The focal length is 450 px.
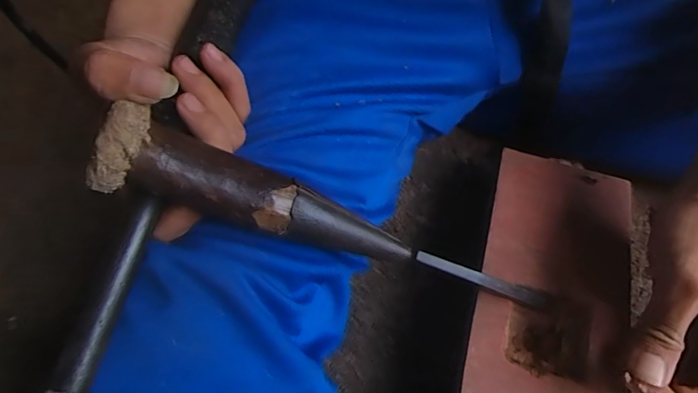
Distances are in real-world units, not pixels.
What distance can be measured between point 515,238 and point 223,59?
218 millimetres

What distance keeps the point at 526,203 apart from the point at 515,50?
0.107m

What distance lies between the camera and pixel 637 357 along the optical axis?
0.756 ft

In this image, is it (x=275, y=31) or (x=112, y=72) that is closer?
(x=112, y=72)

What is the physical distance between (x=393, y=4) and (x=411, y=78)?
2.02 inches

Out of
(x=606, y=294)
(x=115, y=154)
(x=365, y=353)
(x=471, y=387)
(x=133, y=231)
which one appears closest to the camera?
(x=115, y=154)

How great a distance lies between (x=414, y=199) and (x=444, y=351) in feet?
0.418

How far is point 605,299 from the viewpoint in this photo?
291mm

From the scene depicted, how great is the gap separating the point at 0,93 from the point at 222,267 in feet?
1.353

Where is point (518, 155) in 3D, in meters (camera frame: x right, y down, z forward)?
(0.126, -0.030, 0.337)

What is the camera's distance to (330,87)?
29.1 centimetres

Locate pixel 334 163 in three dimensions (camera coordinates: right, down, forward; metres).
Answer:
(-0.009, -0.021, 0.279)

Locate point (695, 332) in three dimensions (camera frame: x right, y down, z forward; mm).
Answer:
(177, 69, 230)

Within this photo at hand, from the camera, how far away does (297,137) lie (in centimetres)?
27.3

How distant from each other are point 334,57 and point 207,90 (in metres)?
0.092

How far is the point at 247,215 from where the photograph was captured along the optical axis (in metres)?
0.221

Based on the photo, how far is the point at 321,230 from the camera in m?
0.234

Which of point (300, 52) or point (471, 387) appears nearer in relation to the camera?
point (471, 387)

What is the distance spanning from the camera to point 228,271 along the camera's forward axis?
23.3 cm

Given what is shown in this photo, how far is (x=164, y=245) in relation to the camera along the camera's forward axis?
9.16 inches

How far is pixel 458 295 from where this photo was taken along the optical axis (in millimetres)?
338

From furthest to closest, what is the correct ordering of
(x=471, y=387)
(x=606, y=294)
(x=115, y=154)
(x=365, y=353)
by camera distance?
(x=365, y=353) → (x=606, y=294) → (x=471, y=387) → (x=115, y=154)

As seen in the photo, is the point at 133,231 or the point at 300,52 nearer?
the point at 133,231
